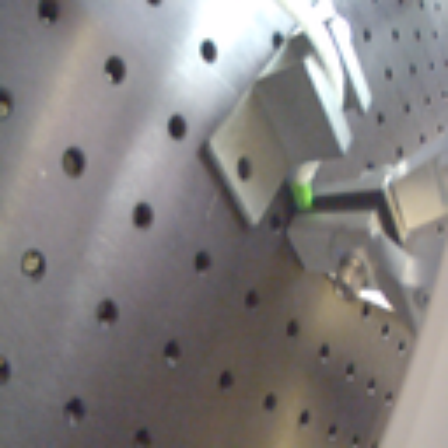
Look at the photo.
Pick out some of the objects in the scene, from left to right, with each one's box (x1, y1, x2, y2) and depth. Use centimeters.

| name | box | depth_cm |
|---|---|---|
| metal angle bracket | [210, 18, 371, 224] | 12.8 |
| green plastic part | [290, 182, 315, 210] | 14.2 |

